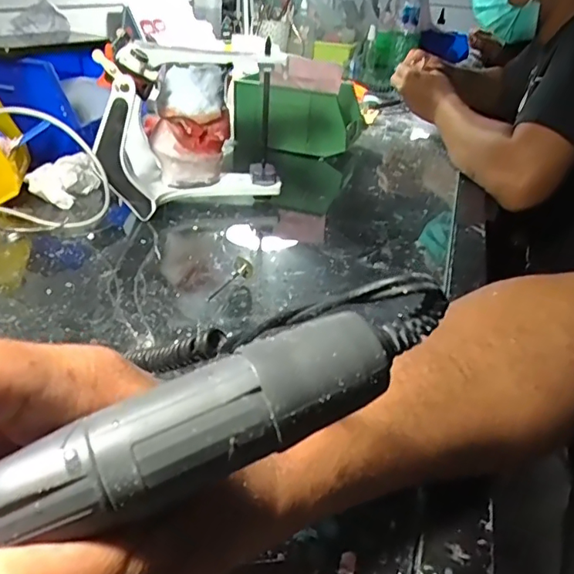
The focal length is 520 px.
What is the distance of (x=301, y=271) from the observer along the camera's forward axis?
1.462 ft

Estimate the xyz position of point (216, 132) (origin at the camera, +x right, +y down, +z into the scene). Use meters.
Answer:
(-0.070, -0.153, 0.518)

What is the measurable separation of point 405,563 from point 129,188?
0.386 metres

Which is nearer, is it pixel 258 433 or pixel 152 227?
pixel 258 433

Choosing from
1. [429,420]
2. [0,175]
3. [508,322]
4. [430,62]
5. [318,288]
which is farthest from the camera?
[430,62]

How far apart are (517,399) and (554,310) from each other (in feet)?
0.198

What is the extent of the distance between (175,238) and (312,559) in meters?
0.387

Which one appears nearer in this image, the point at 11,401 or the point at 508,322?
the point at 11,401

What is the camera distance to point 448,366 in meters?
0.240

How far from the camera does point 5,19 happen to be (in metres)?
0.693

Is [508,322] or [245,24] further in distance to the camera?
[245,24]

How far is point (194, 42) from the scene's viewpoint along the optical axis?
1051 millimetres

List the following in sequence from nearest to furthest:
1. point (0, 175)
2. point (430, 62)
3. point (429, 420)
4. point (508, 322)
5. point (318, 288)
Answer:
point (429, 420), point (508, 322), point (318, 288), point (0, 175), point (430, 62)

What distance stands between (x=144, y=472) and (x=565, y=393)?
0.707 ft

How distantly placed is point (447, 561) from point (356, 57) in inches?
67.04

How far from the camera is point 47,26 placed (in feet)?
2.296

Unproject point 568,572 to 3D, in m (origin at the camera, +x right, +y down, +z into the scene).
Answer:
(0.532, 0.540, 0.988)

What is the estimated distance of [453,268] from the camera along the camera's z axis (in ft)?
1.539

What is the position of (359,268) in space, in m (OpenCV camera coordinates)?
(0.063, -0.016, 0.458)

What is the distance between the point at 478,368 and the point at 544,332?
4.7cm

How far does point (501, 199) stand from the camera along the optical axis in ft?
2.495

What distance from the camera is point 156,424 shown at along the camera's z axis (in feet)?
0.388

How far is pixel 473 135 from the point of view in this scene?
74.1cm
